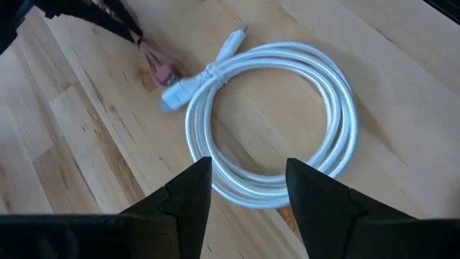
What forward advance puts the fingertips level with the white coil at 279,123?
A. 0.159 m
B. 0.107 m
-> B.
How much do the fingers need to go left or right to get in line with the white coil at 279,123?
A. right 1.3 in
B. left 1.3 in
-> A.
